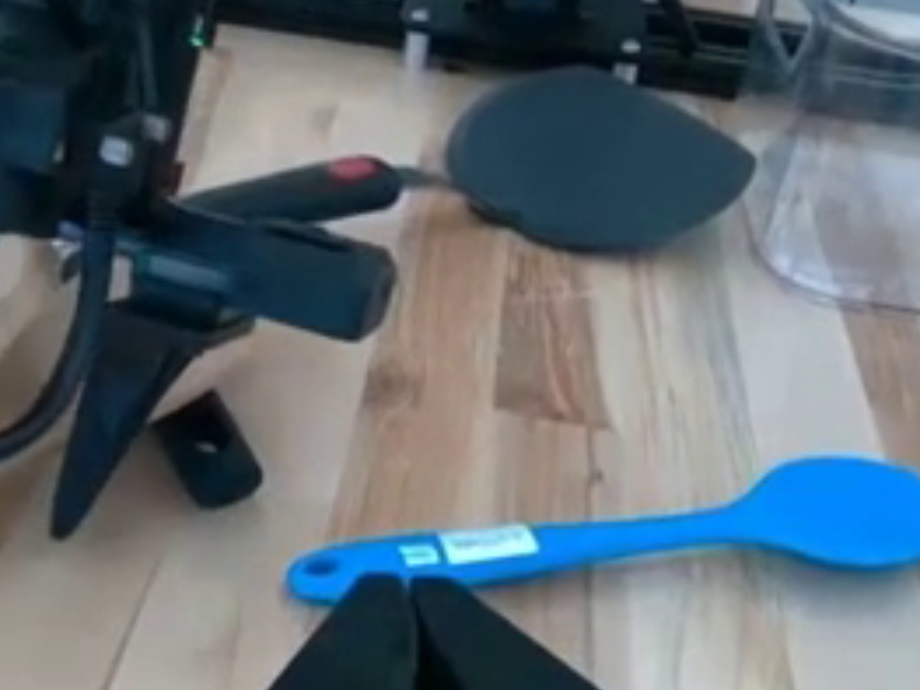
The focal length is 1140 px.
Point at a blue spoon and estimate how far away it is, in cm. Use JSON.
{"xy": [848, 513], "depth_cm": 33.6}
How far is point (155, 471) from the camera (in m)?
0.346
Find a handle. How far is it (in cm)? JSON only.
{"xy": [484, 558], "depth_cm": 31.3}
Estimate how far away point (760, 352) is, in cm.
41.9
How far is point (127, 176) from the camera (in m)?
0.267
